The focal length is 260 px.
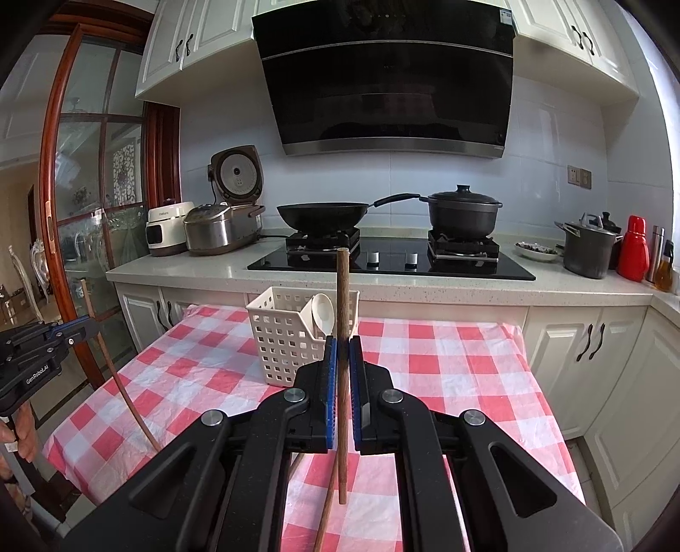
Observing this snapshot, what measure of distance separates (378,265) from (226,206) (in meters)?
0.598

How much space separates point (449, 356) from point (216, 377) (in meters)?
0.437

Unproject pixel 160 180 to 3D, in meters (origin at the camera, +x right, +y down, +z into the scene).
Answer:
(-1.057, -0.584, 1.180)

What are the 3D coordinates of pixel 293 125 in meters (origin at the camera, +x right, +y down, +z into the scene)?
(-0.188, -0.613, 0.899)

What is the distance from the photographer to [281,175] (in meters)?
1.135

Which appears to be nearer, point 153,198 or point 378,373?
point 378,373

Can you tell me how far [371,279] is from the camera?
60.9cm

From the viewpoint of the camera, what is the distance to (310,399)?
8.0 centimetres

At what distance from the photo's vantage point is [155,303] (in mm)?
800

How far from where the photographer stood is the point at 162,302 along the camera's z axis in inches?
30.78

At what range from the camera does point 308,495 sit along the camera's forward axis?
22.0 cm

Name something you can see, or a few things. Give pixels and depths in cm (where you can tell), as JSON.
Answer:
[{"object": "white spoon", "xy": [322, 314], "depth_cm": 41.2}, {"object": "hob", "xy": [391, 259], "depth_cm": 74.6}, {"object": "wok", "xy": [323, 215], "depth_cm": 75.8}, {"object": "red flask", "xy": [633, 249]}, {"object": "black pot", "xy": [463, 212], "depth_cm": 67.6}]

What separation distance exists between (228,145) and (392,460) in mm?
1413

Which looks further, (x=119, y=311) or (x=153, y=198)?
(x=153, y=198)

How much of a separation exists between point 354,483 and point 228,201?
48.98 inches

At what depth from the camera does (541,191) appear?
900 mm

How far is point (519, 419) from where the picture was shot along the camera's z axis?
283 millimetres

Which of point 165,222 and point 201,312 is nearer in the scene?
point 201,312
